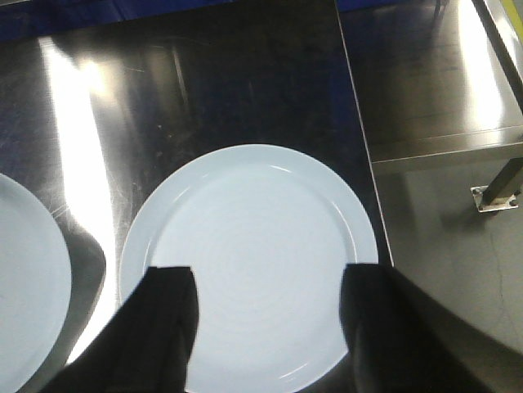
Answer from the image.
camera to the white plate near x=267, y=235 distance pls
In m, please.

Approximately 0.310 m.

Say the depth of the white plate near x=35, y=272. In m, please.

Approximately 0.327 m.

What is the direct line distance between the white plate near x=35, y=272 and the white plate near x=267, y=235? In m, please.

Approximately 0.189 m.

